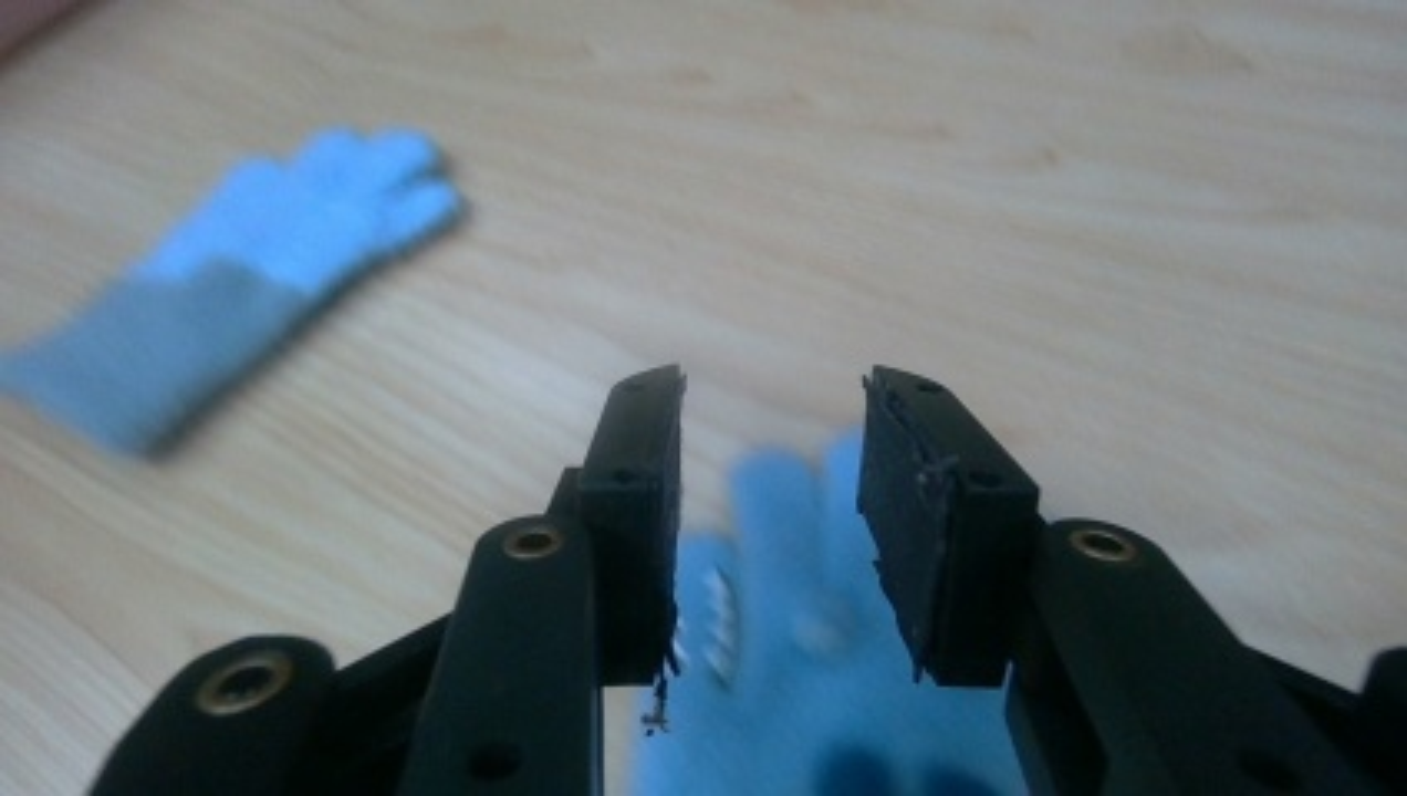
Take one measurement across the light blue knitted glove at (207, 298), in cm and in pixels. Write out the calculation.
Actual size: about 12.7 cm
Edges: (52, 417), (421, 136)
Size in the image = sqrt((421 - 52)^2 + (417 - 136)^2) = 464 px
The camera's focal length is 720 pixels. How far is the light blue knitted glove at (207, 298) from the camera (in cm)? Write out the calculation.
Distance from the camera = focal length * actual size / size in the image = 720 * 12.7 / 464 = 19.7 cm
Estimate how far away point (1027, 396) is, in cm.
17.6
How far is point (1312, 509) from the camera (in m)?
0.15
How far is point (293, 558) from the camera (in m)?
0.17
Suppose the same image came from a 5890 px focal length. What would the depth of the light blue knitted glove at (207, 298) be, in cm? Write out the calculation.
Distance from the camera = focal length * actual size / size in the image = 5890 * 12.7 / 464 = 161.2 cm
